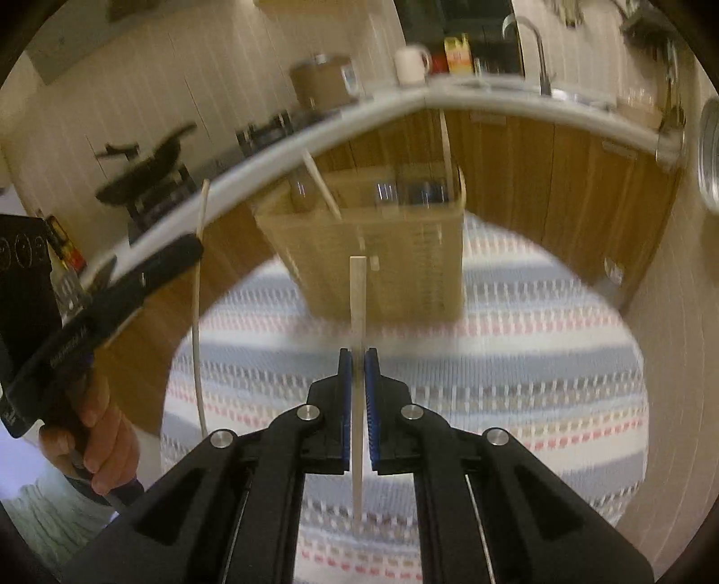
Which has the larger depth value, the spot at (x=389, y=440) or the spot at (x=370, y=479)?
The spot at (x=370, y=479).

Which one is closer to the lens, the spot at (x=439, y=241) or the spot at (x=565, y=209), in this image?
The spot at (x=439, y=241).

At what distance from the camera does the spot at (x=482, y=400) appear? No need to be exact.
Around 0.24 metres.

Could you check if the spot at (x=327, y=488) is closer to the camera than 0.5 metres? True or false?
True.

